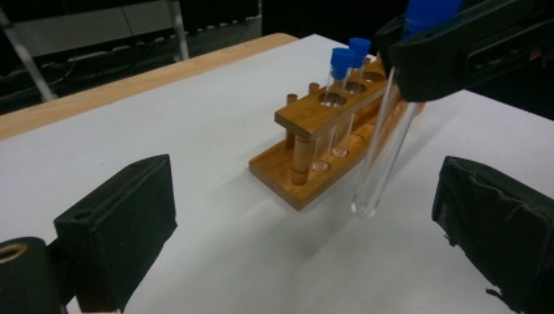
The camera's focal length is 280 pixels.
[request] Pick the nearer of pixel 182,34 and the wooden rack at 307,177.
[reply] The wooden rack at 307,177
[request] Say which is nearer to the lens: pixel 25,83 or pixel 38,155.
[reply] Pixel 38,155
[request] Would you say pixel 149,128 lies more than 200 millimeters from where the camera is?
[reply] Yep
